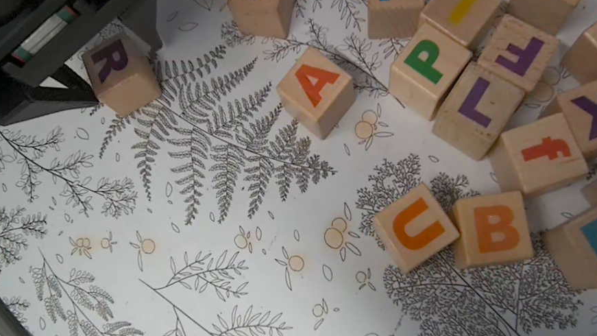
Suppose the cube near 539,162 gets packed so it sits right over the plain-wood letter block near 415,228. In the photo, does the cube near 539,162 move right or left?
Left
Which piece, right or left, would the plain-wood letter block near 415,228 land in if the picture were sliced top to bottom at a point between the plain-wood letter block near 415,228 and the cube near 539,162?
Left
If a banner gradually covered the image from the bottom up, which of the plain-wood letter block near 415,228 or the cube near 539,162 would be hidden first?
The plain-wood letter block
